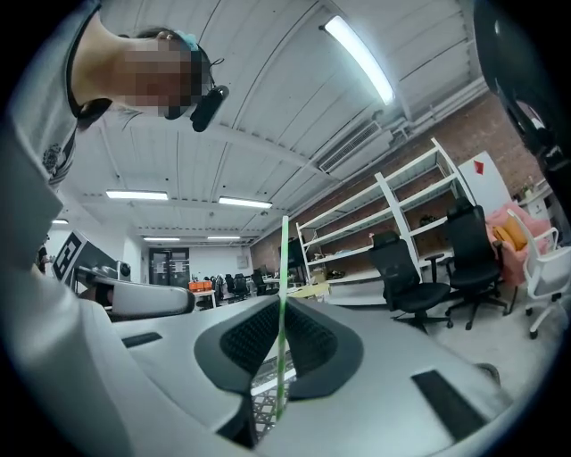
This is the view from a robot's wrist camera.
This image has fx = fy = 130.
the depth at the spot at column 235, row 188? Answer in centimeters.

Somewhere near 259.0 centimeters.

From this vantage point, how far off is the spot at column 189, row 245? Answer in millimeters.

Looks like 4392 millimeters.

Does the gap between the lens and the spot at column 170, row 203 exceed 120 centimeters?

Yep

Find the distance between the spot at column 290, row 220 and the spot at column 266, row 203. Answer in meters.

Around 1.382 meters, point to point.

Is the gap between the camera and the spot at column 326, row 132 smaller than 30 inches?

Nope

